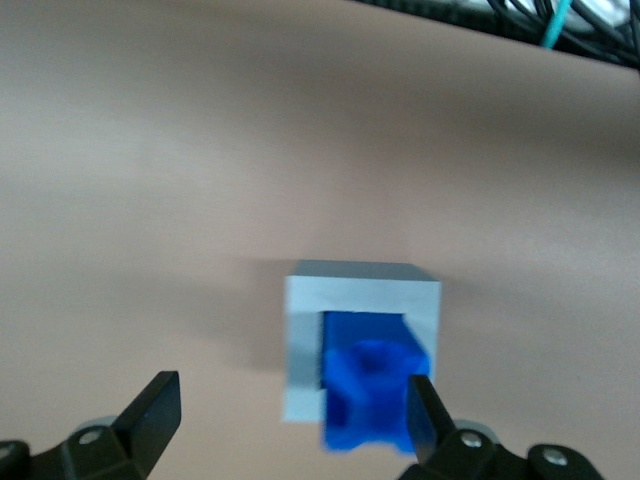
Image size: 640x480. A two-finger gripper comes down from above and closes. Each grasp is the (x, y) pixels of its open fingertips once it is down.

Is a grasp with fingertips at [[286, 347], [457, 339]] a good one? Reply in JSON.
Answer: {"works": true}

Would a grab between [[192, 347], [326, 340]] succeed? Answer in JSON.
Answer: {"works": false, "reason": "finger_hits_object"}

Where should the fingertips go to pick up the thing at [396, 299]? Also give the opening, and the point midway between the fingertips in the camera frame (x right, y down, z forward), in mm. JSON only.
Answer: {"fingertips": [[280, 373], [435, 388]], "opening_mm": 82, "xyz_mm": [18, 74, 202]}

